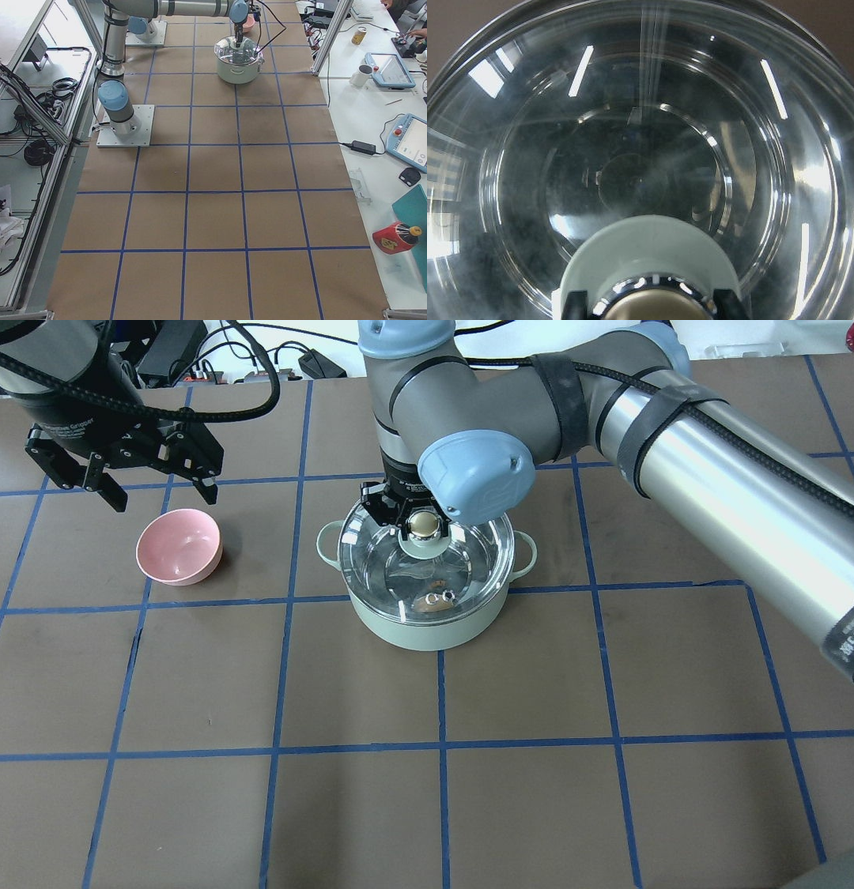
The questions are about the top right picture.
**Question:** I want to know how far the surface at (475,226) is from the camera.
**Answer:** The surface at (475,226) appears at a camera distance of 22.8 cm.

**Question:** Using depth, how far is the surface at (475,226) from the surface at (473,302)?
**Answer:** The segment joining the surface at (475,226) and the surface at (473,302) has a length of 4.1 cm.

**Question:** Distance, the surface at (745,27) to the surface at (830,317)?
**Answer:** Between the surface at (745,27) and the surface at (830,317), the distance is 14.9 cm.

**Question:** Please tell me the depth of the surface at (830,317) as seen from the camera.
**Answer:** The distance from the camera to the surface at (830,317) is 20.9 cm.

